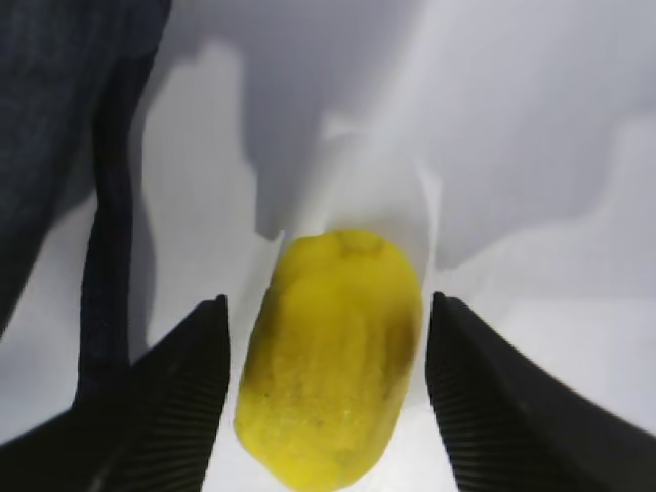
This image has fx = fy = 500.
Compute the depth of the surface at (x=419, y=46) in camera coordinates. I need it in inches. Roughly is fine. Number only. 5
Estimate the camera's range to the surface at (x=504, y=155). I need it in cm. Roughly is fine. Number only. 14
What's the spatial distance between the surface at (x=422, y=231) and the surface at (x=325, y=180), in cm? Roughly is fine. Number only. 3
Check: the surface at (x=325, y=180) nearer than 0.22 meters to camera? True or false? true
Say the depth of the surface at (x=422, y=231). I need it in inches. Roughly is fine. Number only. 6
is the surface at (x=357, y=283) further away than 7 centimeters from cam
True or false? true
